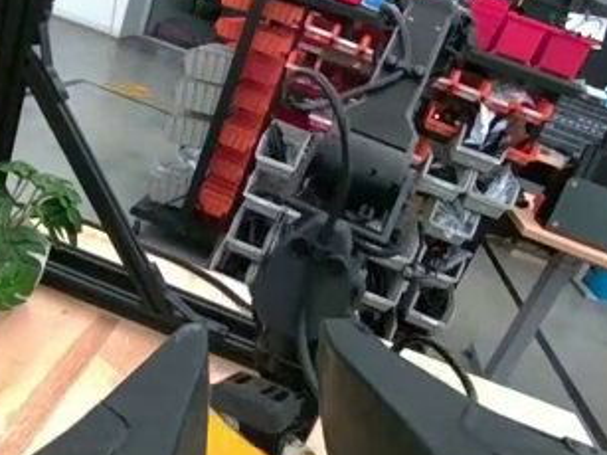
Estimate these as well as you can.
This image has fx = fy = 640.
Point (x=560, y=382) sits 314.6 cm from the camera.
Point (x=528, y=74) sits 209.2 cm from the camera.
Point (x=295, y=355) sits 44.4 cm from the camera.
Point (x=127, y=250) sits 63.0 cm from the camera.
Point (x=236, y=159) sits 274.6 cm from the camera.
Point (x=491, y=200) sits 215.0 cm from the camera.
